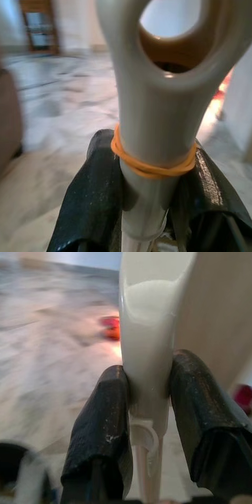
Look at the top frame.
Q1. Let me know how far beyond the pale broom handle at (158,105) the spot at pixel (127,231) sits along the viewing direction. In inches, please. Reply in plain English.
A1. About 1.2 inches.

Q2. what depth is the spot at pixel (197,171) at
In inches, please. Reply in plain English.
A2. The spot at pixel (197,171) sits about 2.6 inches away.

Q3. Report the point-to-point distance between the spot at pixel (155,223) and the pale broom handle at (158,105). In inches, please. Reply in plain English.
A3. My estimate is 2.0 inches.

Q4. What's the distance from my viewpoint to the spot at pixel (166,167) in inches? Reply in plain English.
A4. Approximately 2.4 inches.

